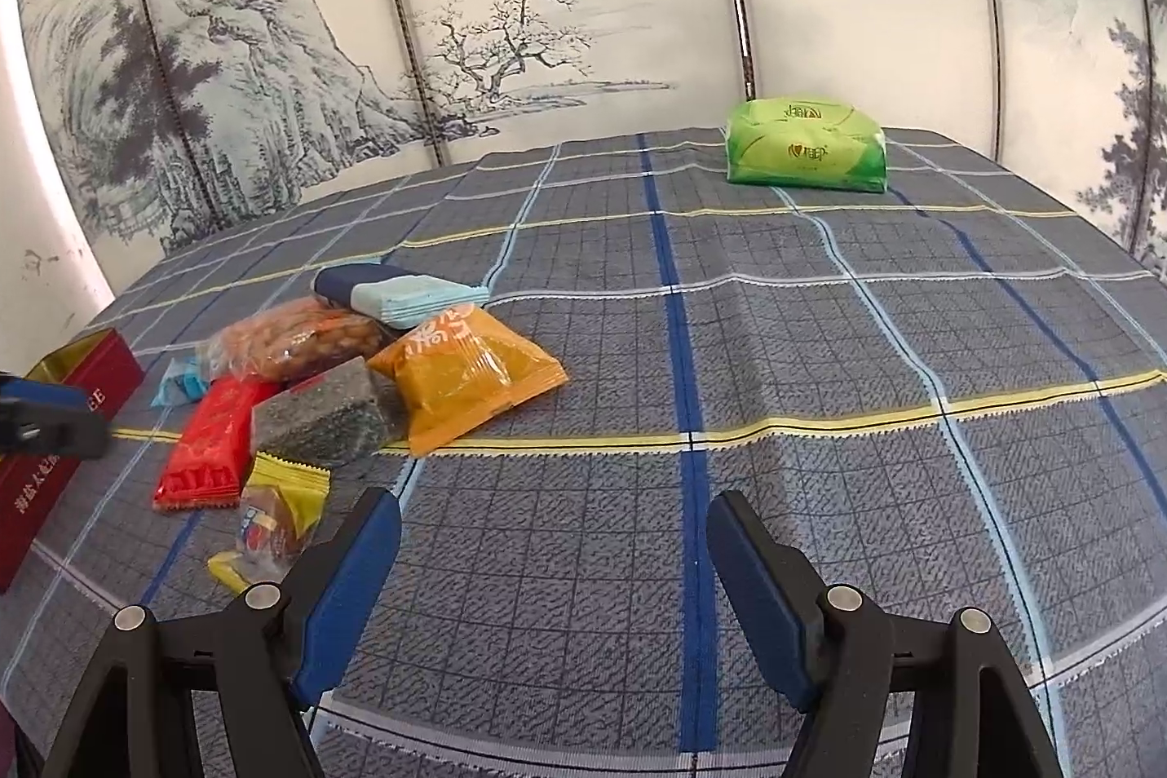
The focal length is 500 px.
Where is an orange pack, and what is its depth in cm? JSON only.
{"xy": [460, 369], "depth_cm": 19.7}
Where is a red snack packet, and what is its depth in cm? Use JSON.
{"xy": [211, 454], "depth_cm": 19.6}
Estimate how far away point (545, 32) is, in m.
0.623
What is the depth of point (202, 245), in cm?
70.2
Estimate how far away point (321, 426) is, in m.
0.186
